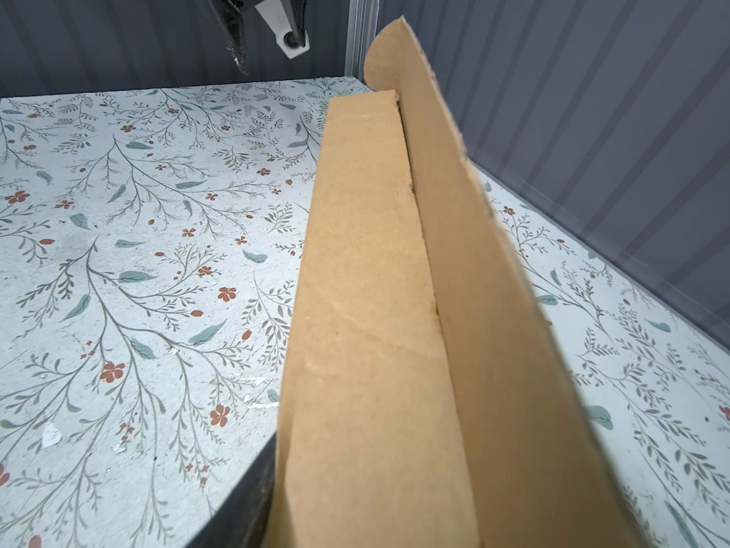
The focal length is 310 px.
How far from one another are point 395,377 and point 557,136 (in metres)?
0.503

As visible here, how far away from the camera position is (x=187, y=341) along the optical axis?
260 millimetres

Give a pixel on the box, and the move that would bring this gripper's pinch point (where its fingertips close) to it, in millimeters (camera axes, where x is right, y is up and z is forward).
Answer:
(370, 308), offset (0, 38, 4)

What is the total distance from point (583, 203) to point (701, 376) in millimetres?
240

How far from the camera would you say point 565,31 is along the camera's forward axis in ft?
1.289

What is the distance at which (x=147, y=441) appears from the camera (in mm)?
213

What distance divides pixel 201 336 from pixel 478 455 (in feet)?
0.841

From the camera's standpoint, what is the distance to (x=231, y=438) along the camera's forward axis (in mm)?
220

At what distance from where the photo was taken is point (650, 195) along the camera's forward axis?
14.77 inches

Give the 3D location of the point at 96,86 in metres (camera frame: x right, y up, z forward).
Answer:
(-0.449, 0.294, 0.522)

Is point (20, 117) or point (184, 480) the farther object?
point (20, 117)

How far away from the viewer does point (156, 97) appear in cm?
51.5

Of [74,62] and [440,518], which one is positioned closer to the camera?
[440,518]

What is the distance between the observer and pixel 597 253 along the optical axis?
0.449m

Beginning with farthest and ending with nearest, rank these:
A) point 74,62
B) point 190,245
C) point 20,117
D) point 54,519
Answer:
1. point 74,62
2. point 20,117
3. point 190,245
4. point 54,519

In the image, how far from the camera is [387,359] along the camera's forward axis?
88 mm

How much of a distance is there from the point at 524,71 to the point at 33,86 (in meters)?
0.754

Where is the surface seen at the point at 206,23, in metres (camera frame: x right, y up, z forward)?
(-0.279, 0.416, 0.543)
